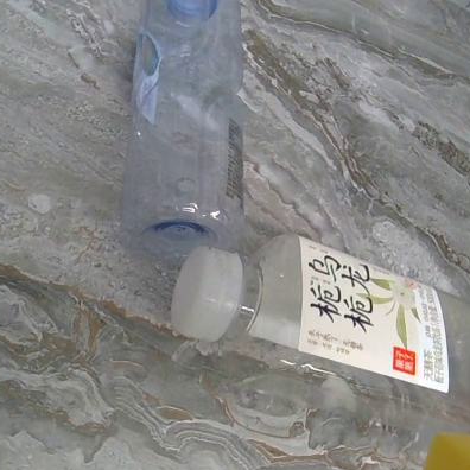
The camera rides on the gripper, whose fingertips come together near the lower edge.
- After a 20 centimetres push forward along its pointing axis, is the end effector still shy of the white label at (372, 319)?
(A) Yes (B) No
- B
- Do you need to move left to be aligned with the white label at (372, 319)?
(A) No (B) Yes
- A
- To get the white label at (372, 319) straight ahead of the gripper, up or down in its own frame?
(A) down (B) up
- A
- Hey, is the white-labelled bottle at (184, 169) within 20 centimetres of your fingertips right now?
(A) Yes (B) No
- A
